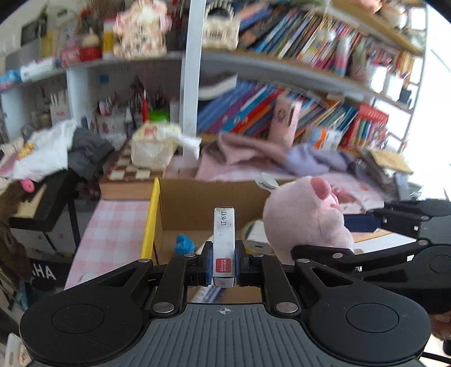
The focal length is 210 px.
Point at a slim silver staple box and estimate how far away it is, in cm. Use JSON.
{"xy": [224, 240], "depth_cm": 13.2}
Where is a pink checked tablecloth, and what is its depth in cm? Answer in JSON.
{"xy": [110, 223], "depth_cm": 37.2}
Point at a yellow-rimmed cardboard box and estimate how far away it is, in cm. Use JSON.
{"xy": [151, 214], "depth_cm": 24.8}
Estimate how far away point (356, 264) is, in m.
0.099
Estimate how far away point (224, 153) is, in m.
0.533
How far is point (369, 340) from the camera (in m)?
0.037
